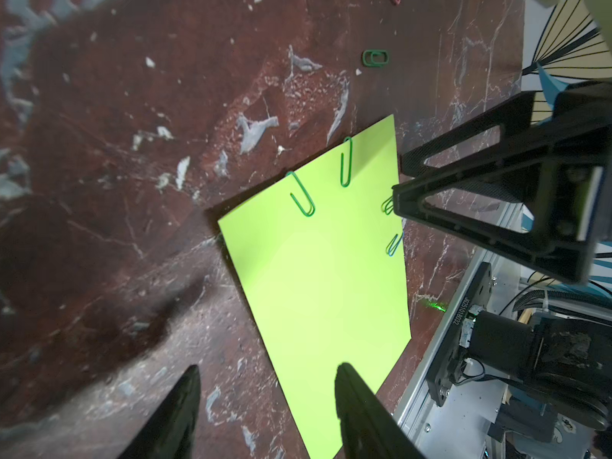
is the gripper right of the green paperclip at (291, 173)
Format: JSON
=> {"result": false}
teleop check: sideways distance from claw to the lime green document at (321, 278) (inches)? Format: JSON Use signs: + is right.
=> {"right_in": 1.3}
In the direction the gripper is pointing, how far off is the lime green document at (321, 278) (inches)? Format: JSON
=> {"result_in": 2.8}
